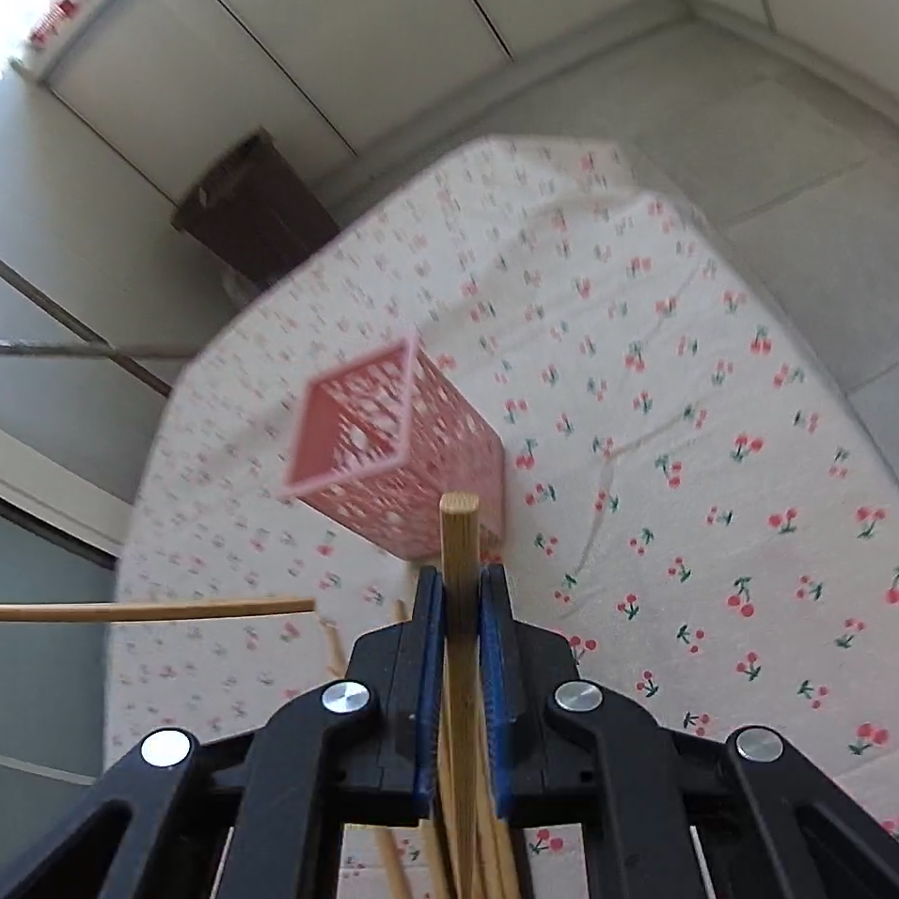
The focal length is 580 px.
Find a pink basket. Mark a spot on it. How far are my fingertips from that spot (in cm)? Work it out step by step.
Where the fingertips would meet: at (467, 603), depth ≈ 12.9 cm
Pink basket: at (370, 435), depth ≈ 33.9 cm
Ahead = object depth - fingertip depth = 33.9 - 12.9 = 21.0 cm
Right of the fingertips ≈ -5.5 cm
Down from the fingertips ≈ -4.1 cm
Straight-line distance = sqrt(ahead^2 + right^2 + down^2) = sqrt(21.0^2 + (-5.5)^2 + (-4.1)^2) = 22.1 cm
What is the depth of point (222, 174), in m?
1.066
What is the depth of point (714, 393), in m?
0.295
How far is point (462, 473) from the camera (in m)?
0.296
